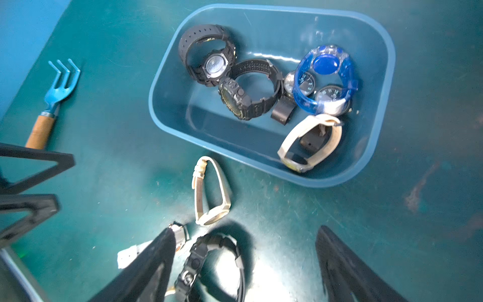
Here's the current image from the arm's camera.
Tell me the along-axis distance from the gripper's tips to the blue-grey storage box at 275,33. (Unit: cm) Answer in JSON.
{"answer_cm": 19}

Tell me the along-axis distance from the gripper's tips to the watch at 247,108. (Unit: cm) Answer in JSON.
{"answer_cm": 13}

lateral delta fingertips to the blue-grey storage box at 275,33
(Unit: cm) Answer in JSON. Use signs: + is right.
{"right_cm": 4}

